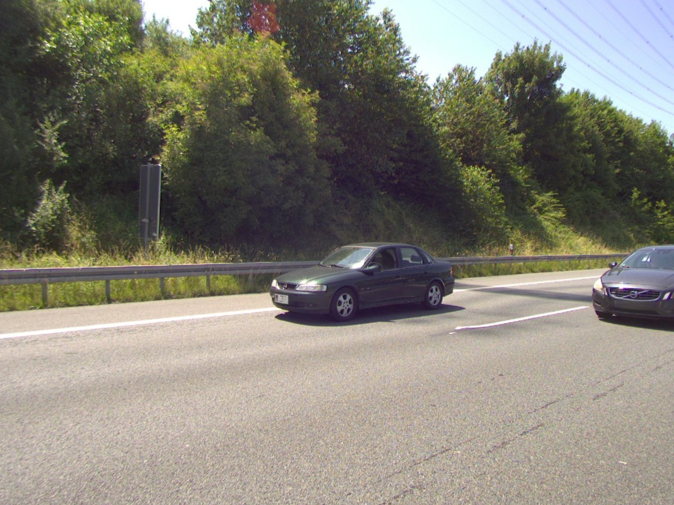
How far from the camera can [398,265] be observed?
10.4m

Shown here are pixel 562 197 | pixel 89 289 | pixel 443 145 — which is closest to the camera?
pixel 89 289

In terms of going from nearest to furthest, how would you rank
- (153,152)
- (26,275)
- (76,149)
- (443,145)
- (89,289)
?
(26,275)
(89,289)
(76,149)
(153,152)
(443,145)

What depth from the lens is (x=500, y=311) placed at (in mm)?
10542

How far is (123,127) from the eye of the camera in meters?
17.3

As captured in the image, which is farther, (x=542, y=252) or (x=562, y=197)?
(x=562, y=197)

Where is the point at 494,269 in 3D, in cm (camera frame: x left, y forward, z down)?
(-700, 2243, 71)

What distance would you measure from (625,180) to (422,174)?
126ft

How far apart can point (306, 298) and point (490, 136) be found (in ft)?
95.1

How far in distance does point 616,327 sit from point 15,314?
10957 millimetres

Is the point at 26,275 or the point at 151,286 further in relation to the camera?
the point at 151,286

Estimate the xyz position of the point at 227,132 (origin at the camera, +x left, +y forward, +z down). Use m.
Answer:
(3.73, 16.60, -3.92)

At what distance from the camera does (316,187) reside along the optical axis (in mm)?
19970

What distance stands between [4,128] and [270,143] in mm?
7885

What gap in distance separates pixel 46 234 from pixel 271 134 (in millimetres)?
8134

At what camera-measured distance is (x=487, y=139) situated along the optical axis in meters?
34.6

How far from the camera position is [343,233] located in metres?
22.7

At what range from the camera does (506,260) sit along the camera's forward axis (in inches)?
922

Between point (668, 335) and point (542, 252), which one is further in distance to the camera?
point (542, 252)

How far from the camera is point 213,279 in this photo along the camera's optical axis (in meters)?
13.5

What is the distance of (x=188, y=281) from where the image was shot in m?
13.2

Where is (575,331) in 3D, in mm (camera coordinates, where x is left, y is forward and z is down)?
(-3915, 8369, 1243)

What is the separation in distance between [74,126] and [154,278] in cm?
824
